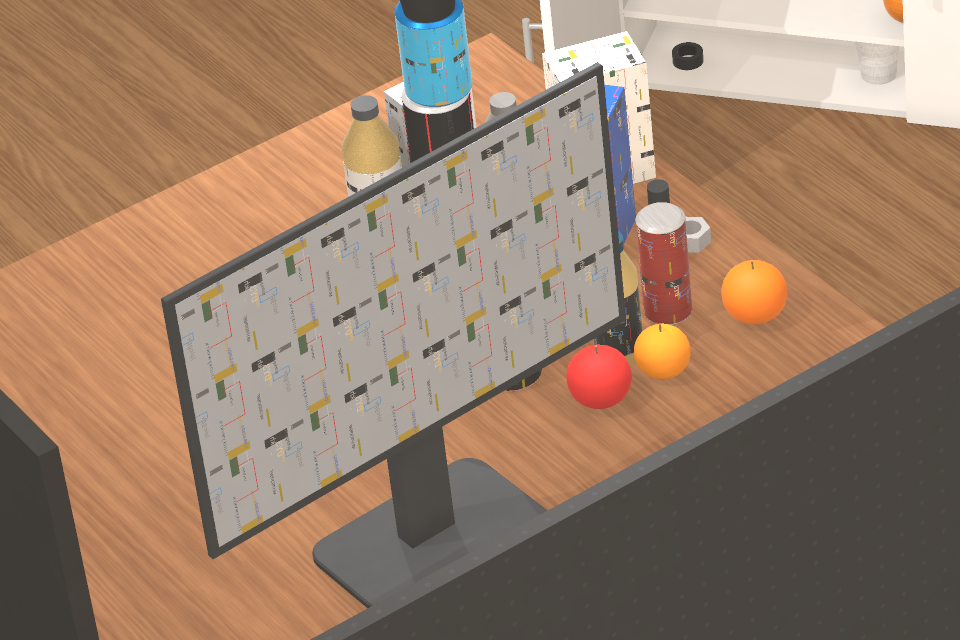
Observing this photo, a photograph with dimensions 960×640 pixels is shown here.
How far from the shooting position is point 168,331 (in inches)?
147.18

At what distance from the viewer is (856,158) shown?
236.62 inches

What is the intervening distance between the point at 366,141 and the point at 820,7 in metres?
1.784

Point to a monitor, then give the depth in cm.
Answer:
(400, 339), 393.6 cm

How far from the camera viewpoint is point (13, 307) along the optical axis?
14.756ft

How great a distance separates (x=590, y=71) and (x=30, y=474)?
2.489 feet

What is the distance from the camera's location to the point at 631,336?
4296 mm

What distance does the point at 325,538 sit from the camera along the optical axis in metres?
4.134

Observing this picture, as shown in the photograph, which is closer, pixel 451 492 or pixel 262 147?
pixel 451 492

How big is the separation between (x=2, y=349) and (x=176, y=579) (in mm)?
451

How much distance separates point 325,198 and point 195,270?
0.184 m

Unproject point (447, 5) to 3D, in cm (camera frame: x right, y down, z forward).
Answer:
(-3.4, -33.4, 427.5)

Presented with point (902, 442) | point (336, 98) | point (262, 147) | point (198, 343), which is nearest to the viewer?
point (198, 343)

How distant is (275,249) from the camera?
3.770 m

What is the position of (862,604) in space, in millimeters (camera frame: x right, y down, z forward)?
(396, 295, 4172)

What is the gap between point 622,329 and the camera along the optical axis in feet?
14.057

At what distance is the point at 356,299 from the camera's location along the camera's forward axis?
152.37 inches

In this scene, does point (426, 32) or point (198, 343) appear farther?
point (426, 32)
